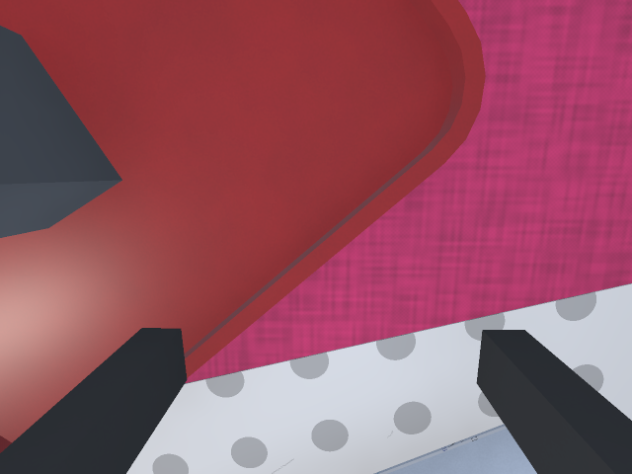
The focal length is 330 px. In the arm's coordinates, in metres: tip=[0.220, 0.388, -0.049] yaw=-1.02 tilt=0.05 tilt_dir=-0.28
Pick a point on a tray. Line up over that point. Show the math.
Tray: pixel (219, 165)
Spot straight below the gripper: (327, 326)
Offset right in the picture ≈ -0.039 m
Offset up in the picture ≈ 0.064 m
Picture right, in the arm's axes = (cos(yaw), sin(yaw)) = (cos(-1.02), sin(-1.02)) = (0.523, -0.852)
Picture up, in the arm's axes = (-sin(yaw), cos(yaw)) = (0.852, 0.523)
Move = offset right × picture right + offset up × picture up = -0.039 × (0.523, -0.852) + 0.064 × (0.852, 0.523) = (0.034, 0.067) m
New position = tip + move = (0.220, 0.388) + (0.034, 0.067) = (0.254, 0.455) m
Distance to move = √(0.034² + 0.067²) = 0.075 m
Lined up already (within 0.02 m)? 0.075 ≥ 0.02, so no
